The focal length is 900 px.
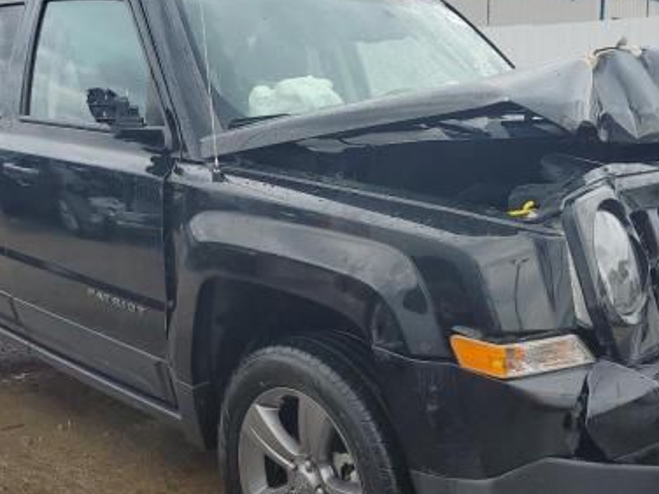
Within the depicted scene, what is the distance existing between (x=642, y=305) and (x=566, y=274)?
250mm

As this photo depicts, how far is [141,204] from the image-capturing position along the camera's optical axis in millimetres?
3027

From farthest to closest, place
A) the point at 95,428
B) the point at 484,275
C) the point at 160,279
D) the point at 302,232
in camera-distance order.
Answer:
the point at 95,428
the point at 160,279
the point at 302,232
the point at 484,275

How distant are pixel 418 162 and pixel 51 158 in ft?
5.08

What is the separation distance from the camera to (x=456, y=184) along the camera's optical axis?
104 inches

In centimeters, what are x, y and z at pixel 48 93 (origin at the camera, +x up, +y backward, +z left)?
(60, -370, 111)

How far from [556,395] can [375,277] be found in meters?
0.52

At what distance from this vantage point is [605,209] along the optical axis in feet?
7.21

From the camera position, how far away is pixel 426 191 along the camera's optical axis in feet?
8.60

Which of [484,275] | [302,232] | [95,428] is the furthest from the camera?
[95,428]

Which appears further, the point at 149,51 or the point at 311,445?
the point at 149,51

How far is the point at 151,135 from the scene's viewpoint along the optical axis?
301cm

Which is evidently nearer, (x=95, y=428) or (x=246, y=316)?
(x=246, y=316)

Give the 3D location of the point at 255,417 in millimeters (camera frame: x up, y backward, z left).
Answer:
(-502, -2628, 218)

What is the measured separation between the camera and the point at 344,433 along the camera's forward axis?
2.32 m

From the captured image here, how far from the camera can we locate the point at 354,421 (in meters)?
2.28

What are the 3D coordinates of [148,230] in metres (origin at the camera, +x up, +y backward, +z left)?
(0.05, -3.01, 0.59)

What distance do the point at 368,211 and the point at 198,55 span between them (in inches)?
41.3

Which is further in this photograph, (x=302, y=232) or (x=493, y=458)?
(x=302, y=232)

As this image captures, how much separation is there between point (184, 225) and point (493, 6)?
1069 inches

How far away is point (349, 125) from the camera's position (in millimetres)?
2473

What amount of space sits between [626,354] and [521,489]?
16.1 inches

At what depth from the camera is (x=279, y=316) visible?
2.73 meters
